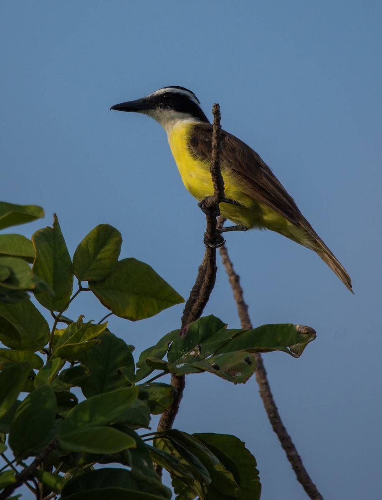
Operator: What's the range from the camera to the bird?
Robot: Depth: 0.674 metres.
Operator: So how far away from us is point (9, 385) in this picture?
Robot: Estimated at 0.302 metres.
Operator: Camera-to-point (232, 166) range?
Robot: Roughly 0.676 metres from the viewpoint.
